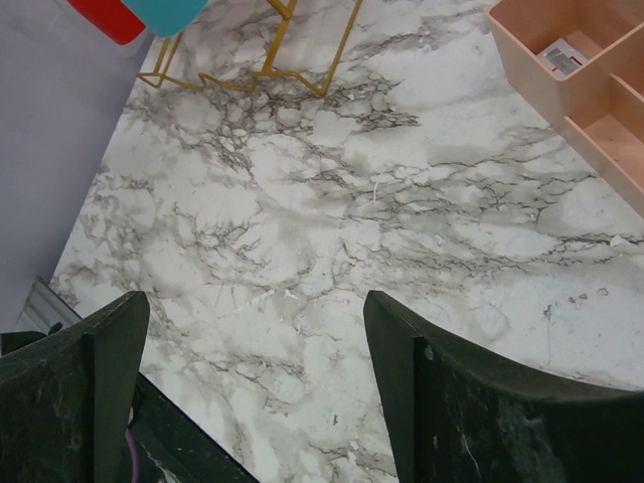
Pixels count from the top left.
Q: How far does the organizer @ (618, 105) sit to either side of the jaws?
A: right: 24.0 cm
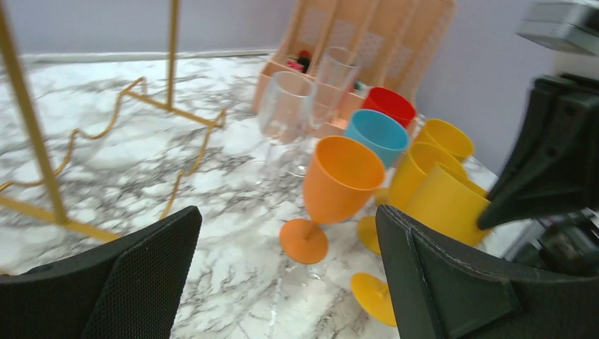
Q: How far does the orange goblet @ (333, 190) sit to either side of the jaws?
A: right: 4.0 cm
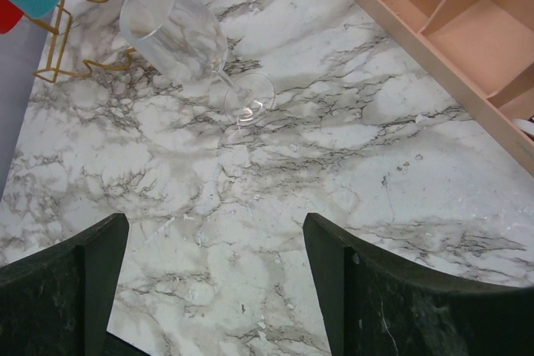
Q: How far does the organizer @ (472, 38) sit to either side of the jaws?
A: right: 20.9 cm
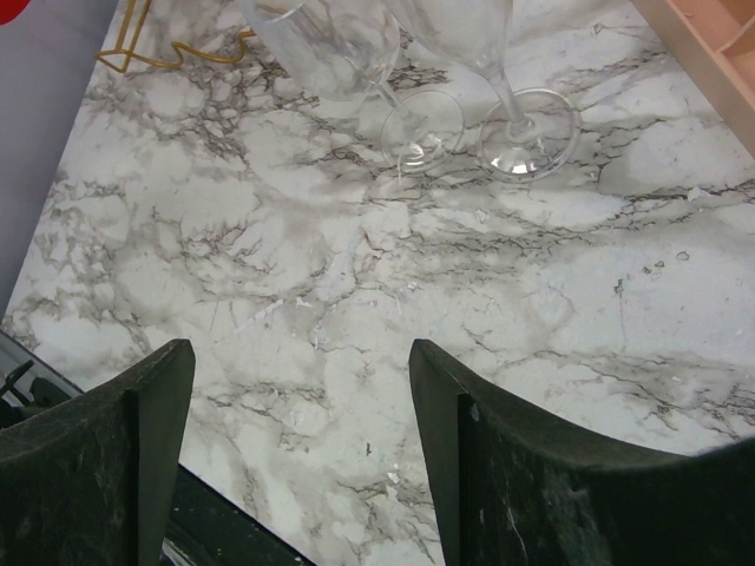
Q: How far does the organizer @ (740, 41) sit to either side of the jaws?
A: right: 21.9 cm
